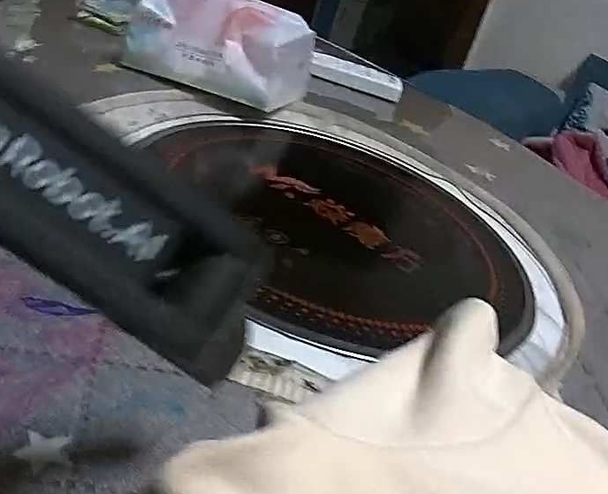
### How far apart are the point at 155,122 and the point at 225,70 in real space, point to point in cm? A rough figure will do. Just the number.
7

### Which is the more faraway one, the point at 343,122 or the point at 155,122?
point at 343,122

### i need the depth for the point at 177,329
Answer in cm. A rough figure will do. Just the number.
9

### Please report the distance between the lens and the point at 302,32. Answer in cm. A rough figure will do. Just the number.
46

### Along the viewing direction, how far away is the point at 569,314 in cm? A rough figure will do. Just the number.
35

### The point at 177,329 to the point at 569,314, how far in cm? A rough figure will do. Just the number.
31

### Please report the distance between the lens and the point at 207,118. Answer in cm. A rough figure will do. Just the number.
42

